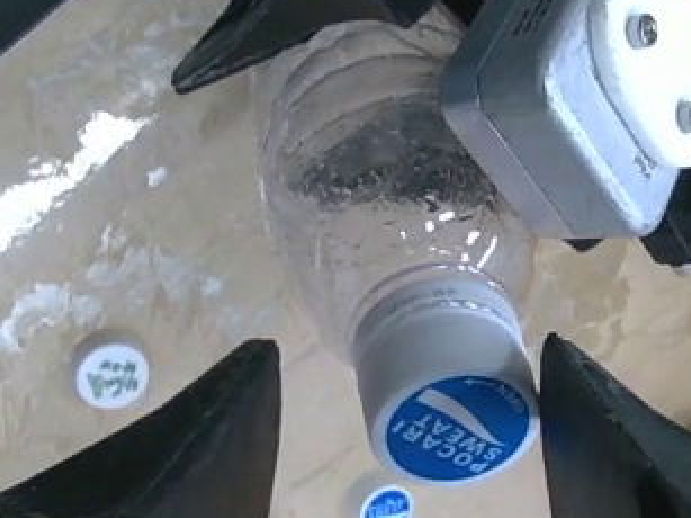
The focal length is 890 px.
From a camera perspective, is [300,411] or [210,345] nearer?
[210,345]

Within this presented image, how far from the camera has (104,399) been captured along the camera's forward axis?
370 mm

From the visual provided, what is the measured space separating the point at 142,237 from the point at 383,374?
0.793 ft

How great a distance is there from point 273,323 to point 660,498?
1.077 feet

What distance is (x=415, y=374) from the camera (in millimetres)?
140

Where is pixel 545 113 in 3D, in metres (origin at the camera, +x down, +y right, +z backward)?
(-0.023, 0.031, -0.136)

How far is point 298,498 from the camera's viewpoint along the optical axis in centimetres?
43.4

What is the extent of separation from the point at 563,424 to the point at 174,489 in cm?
5.6

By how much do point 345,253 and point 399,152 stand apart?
0.077 feet

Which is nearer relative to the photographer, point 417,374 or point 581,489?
point 581,489

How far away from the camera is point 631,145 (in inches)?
5.71

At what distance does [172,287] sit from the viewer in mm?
379

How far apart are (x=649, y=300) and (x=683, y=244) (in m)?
0.35

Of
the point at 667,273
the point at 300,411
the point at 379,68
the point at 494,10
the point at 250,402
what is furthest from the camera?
the point at 667,273

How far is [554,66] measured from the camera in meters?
0.13

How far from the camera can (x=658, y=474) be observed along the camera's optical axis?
86 millimetres

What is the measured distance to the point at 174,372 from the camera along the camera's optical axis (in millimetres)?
391

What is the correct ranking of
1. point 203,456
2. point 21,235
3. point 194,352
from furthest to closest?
1. point 194,352
2. point 21,235
3. point 203,456

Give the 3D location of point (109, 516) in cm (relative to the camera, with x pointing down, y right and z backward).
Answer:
(2.2, -2.0, -7.9)

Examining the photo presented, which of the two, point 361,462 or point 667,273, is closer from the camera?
point 361,462

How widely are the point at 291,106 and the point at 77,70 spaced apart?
6.27 inches

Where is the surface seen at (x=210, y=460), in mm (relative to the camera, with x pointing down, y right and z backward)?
(22, -15, -100)

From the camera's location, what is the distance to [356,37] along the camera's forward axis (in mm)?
214
